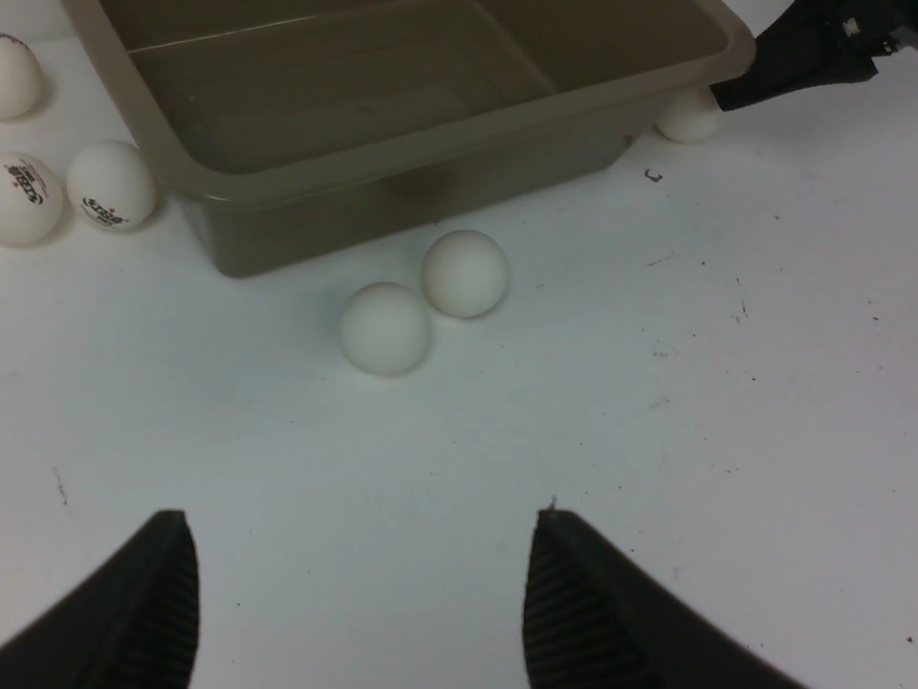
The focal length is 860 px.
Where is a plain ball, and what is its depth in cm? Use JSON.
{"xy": [387, 323], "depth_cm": 36.3}
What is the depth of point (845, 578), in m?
0.374
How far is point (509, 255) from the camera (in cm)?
45.5
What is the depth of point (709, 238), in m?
0.498
